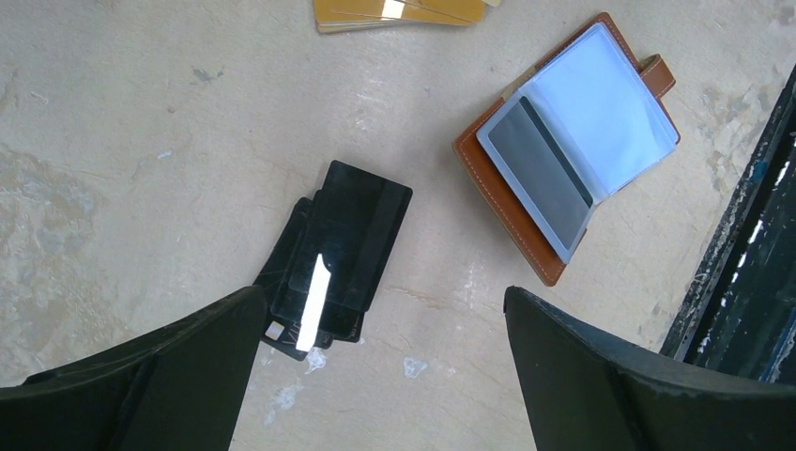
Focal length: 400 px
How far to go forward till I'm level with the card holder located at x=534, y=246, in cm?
6.6
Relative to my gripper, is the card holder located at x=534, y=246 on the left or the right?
right
